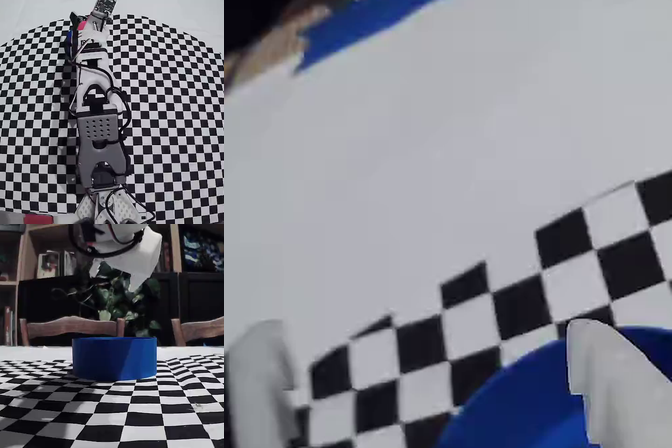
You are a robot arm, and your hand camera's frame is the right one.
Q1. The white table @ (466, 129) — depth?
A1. 30.9 cm

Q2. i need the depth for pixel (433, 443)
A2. 23.4 cm

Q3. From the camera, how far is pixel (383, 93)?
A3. 35.3 cm

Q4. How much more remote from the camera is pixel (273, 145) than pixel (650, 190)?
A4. 13.3 cm

